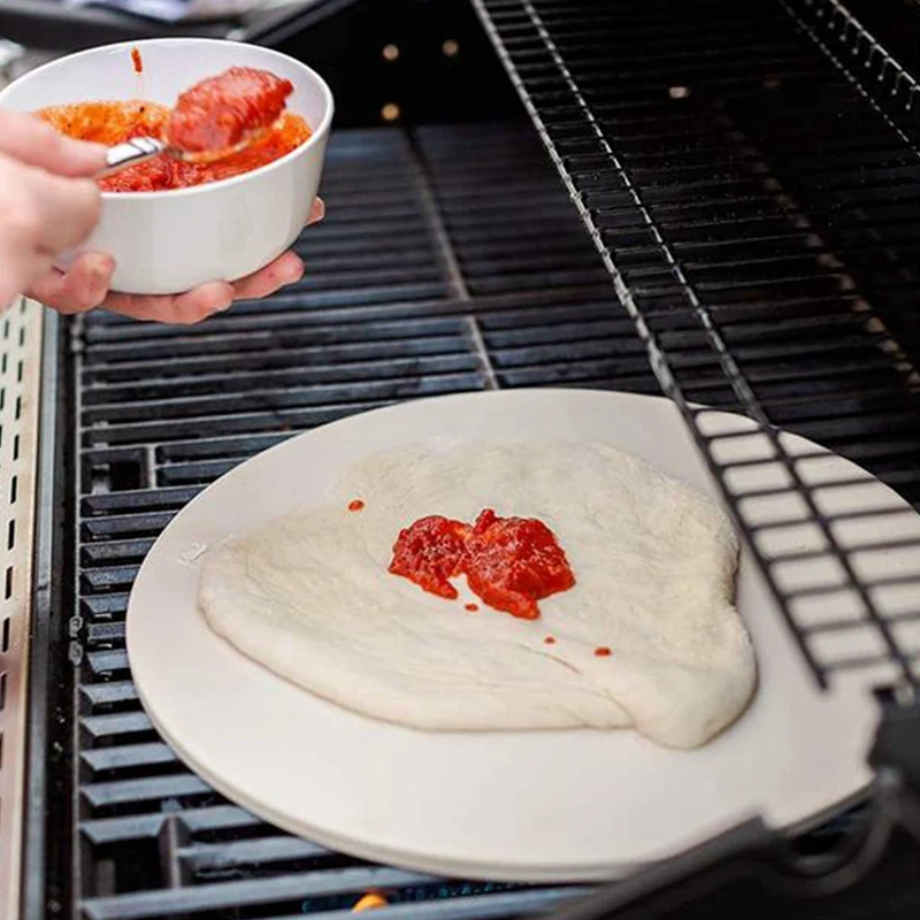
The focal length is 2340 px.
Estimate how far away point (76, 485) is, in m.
1.22
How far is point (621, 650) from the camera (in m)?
1.03
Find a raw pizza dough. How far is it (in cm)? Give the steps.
Position in the image: (493, 653)
Edge pixels: (204, 584), (737, 616)
Size in the image = sqrt((737 - 204)^2 + (616 - 584)^2) = 534 px
Actual size: about 24.4 cm
Depth = focal length * actual size / size in the image = 2340 * 24.4 / 534 = 106.9 cm
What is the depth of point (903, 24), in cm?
118.2
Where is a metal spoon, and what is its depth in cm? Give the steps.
Position in the image: (161, 146)
Edge pixels: (106, 158), (267, 132)
Size in the image = sqrt((267 - 106)^2 + (158 - 132)^2) = 163 px
Actual size: about 6.9 cm
Depth = focal length * actual size / size in the image = 2340 * 6.9 / 163 = 99.1 cm
